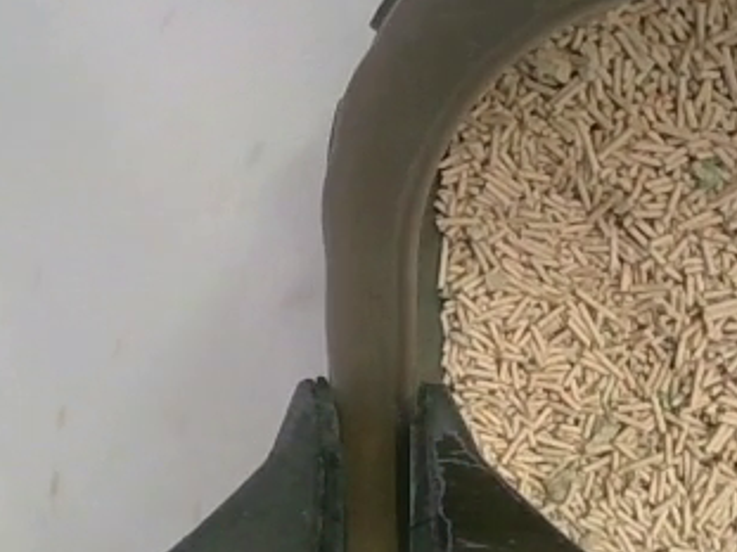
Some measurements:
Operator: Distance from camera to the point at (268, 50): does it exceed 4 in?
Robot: Yes
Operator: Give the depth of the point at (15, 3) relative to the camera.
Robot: 27.7 cm
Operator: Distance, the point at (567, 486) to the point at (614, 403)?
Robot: 2.1 cm
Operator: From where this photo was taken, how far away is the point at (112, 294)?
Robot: 27.3 cm
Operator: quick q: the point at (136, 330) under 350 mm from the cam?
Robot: Yes
